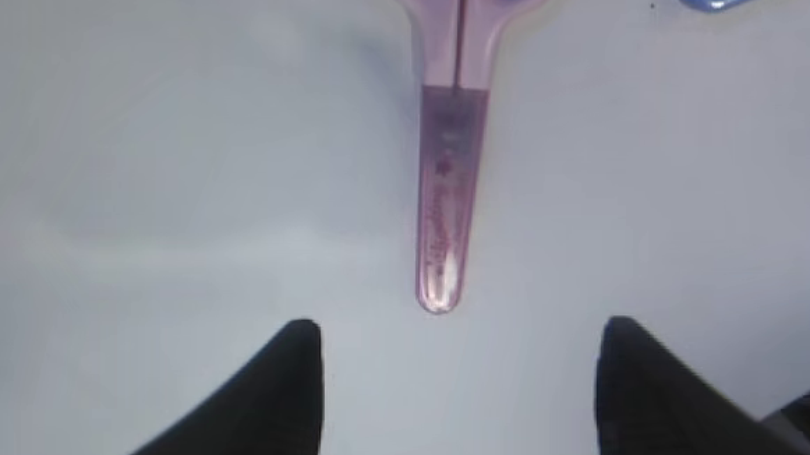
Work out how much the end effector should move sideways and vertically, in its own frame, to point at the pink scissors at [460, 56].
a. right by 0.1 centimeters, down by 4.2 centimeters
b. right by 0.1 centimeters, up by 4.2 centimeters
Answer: b. right by 0.1 centimeters, up by 4.2 centimeters
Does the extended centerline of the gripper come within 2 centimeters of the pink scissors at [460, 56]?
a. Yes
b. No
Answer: b. No
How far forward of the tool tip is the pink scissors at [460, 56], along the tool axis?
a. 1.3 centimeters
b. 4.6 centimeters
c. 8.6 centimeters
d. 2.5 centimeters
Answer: c. 8.6 centimeters
